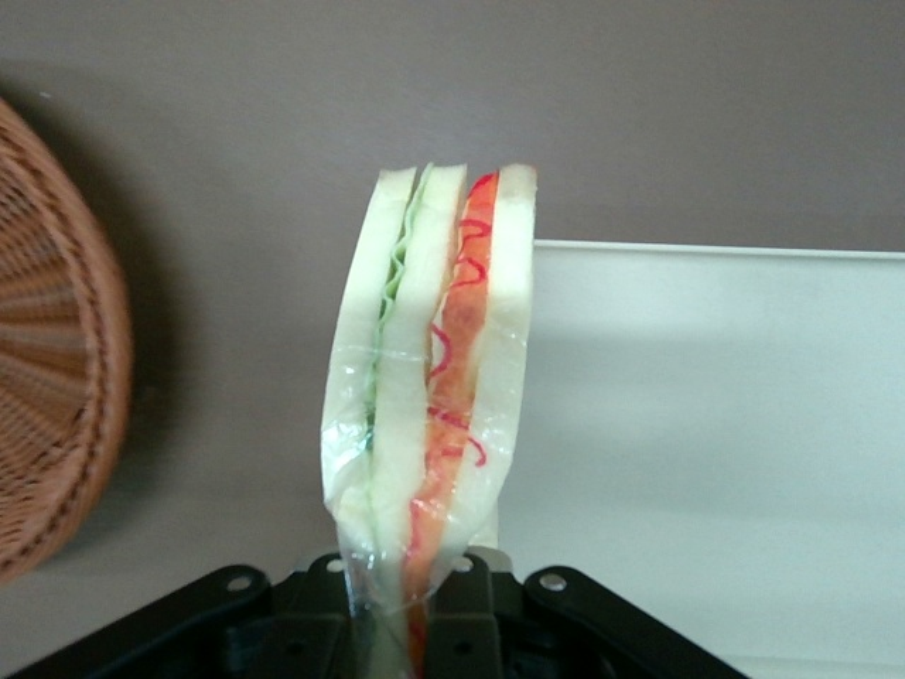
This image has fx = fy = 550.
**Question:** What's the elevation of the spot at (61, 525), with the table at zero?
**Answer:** 5 centimetres

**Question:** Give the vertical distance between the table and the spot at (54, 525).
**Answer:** 5 centimetres

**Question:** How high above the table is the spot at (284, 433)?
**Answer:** 0 centimetres

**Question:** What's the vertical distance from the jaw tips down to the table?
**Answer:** 15 centimetres

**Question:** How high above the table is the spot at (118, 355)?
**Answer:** 6 centimetres

